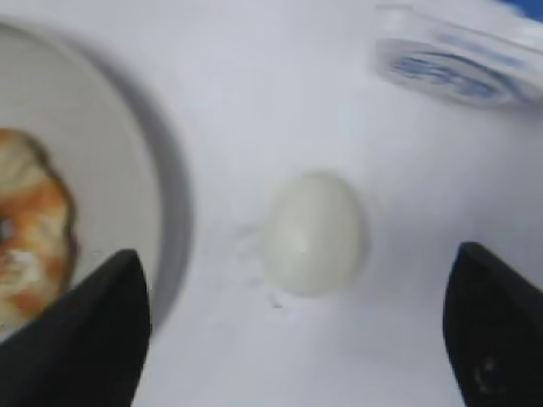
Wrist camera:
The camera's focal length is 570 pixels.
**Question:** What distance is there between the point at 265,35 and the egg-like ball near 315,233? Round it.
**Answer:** 0.11 metres

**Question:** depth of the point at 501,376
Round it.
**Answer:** 0.09 metres

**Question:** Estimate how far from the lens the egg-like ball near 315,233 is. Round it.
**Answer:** 0.31 metres

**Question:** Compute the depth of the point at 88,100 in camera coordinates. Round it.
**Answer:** 0.31 metres

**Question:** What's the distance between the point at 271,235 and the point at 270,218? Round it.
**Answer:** 0.01 metres

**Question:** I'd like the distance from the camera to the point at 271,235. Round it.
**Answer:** 0.31 metres

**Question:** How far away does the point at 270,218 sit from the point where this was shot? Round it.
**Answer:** 0.31 metres

